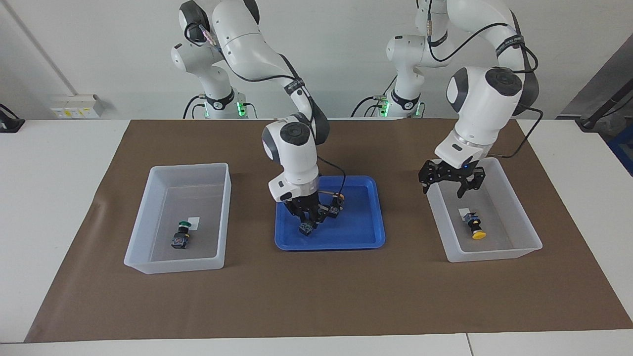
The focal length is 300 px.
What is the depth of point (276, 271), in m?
0.876
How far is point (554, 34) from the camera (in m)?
1.670
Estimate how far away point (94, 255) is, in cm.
88.7
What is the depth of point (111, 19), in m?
1.492
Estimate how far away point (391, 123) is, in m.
1.245
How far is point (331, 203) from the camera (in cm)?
99.9
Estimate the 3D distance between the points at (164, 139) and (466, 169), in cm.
104.6
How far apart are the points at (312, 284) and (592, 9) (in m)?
1.968
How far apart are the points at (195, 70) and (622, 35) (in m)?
2.268
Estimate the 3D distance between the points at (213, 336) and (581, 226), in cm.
117.9
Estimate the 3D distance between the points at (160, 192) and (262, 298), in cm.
50.2
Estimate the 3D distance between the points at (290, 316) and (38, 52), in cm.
190.1
